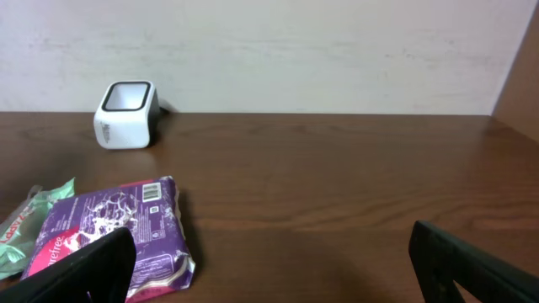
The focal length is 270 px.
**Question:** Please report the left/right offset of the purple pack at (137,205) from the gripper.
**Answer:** left: 12.8 cm

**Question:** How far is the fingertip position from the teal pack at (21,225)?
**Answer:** around 28.5 cm

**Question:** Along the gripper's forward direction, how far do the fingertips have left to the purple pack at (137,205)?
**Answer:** around 14.7 cm

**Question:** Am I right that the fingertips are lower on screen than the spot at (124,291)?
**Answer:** no

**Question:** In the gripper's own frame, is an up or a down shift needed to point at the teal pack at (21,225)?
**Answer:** down

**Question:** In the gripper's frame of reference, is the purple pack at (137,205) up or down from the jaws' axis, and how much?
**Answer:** down: 8.9 cm

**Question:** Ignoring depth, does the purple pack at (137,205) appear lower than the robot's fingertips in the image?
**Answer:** no

